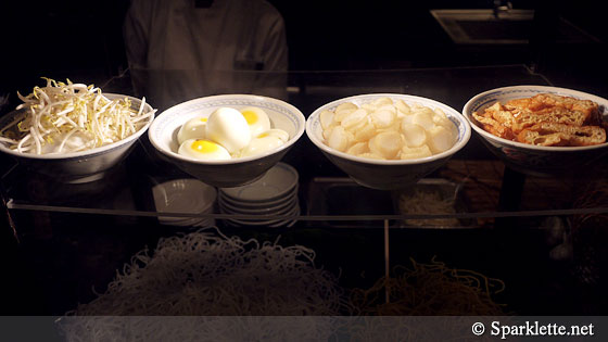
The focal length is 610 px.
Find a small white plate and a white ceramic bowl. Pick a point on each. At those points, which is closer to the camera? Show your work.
Small white plate: pixel (258, 209), depth ≈ 87.2 cm
White ceramic bowl: pixel (387, 167), depth ≈ 77.0 cm
Compare the depths: 77.0 < 87.2
Closer to the camera: white ceramic bowl
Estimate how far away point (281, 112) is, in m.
0.925
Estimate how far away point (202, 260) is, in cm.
120.0
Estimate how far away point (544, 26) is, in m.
0.980
